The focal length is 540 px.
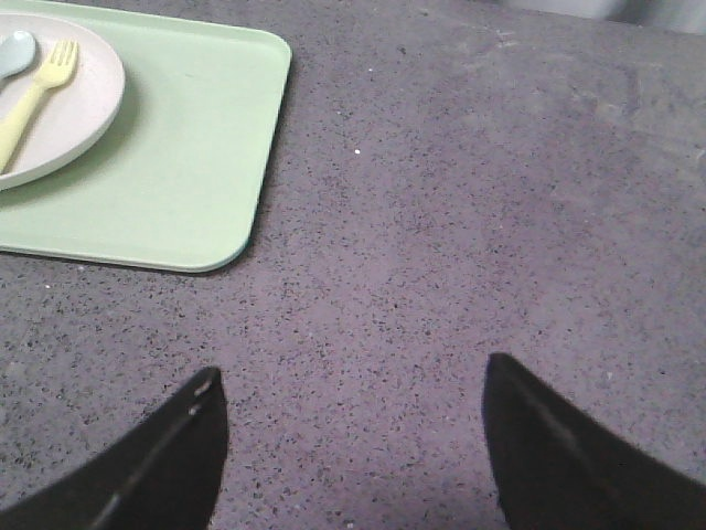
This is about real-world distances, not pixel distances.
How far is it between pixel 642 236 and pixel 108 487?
0.424 meters

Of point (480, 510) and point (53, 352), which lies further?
point (53, 352)

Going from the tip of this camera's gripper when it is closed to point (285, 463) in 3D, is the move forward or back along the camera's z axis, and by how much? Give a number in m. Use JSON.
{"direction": "forward", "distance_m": 0.172}

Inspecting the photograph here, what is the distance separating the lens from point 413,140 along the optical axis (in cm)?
45.0

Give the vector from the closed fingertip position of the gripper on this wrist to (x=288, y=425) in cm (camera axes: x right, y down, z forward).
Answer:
(-3.7, 6.4, 18.4)

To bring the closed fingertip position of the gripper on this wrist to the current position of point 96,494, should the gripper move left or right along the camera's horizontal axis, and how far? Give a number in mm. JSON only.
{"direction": "left", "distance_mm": 35}

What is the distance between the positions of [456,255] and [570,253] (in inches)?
3.36

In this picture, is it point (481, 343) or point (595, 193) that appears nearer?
point (481, 343)

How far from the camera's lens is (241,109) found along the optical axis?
448 mm

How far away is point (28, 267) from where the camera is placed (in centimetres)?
34.3

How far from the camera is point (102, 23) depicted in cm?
50.0

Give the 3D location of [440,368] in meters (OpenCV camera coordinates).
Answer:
(0.055, 0.070, 0.330)

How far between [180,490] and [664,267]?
0.400 metres

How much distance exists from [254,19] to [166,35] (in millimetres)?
86

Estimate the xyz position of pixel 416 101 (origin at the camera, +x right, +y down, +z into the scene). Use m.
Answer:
(0.059, -0.133, 0.481)

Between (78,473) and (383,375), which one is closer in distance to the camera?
(78,473)

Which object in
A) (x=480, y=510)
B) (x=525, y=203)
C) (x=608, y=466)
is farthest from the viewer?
(x=525, y=203)

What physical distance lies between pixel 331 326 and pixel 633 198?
10.62 inches

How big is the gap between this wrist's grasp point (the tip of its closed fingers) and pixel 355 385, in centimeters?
20.6

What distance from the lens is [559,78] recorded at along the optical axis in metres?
0.521

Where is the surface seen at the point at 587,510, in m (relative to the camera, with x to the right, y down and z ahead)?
(0.030, 0.033, 0.070)

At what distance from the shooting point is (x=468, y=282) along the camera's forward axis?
0.370m

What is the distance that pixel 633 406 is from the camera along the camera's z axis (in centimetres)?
32.7

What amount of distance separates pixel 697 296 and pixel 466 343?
0.176 metres

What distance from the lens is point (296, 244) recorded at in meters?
0.374

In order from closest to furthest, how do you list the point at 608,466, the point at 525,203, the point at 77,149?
the point at 608,466 → the point at 77,149 → the point at 525,203

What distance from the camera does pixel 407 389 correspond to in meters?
0.319
